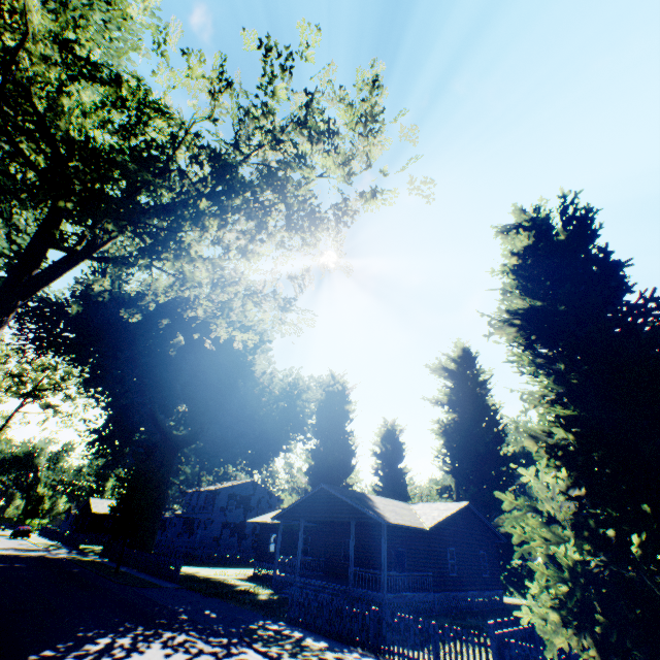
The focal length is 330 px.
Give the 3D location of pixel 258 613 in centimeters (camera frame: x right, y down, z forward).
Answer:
(-355, 1401, 1633)

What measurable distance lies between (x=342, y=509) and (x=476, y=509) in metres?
14.7

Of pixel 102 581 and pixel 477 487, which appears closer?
pixel 102 581

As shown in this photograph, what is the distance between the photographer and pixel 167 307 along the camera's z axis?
32625 millimetres

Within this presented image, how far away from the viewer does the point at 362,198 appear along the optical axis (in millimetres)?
9211

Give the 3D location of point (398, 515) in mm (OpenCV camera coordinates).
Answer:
(4614, 12455, 22203)

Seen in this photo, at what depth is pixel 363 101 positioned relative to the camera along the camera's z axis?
28.5 feet

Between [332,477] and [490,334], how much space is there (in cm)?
2627

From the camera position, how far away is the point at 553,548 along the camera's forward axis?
7.55 metres

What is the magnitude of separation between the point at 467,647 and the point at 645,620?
5176mm

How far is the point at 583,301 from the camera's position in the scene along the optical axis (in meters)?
10.9

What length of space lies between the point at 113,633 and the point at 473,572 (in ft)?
77.1

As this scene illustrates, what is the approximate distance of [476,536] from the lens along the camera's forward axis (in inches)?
1039

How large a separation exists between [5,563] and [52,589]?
12.9 metres

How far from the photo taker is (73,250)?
259 inches

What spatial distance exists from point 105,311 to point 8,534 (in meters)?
58.0

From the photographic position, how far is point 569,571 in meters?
7.03

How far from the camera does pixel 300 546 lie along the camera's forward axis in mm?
23531

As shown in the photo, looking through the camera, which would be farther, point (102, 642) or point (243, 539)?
point (243, 539)

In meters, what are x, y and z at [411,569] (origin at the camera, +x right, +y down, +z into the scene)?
(5.50, 16.10, 22.16)

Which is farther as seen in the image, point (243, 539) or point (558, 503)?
point (243, 539)

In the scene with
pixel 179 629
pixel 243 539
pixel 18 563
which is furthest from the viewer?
pixel 243 539

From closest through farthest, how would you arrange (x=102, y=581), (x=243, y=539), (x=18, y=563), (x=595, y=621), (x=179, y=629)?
(x=595, y=621), (x=179, y=629), (x=102, y=581), (x=18, y=563), (x=243, y=539)
